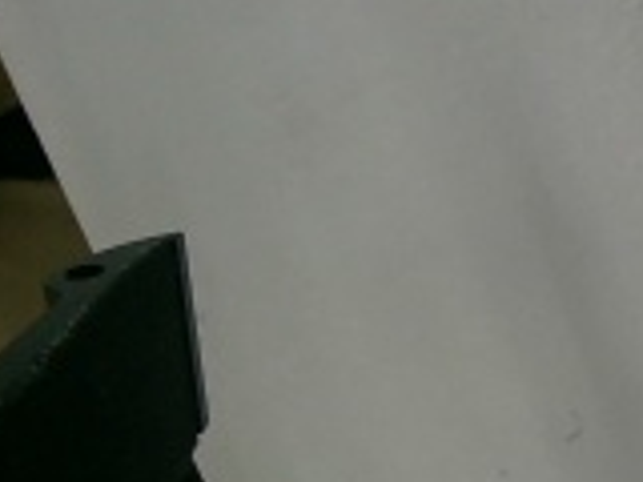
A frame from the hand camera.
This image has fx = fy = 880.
Operator: How far is point 632,411 to point 584,166 (centimetres)? Digits only.
Robot: 6.9
Operator: From the camera's viewpoint, is point 50,118 closer in than point 624,122?
Robot: no
Operator: How far away does point 267,202 sit from the point where this was shot (centimetres)? Digits only.
Robot: 25.2
Operator: What's the distance from my viewpoint to point 632,411 (centimetres)? Digits only.
Robot: 23.0
Operator: Quick one: depth of point 636,399 (centimetres)? Digits only.
Robot: 23.0
Operator: Estimate the true distance between point 636,399 and point 315,86. Report lengths in centimetres. Digits only.
Robot: 12.5
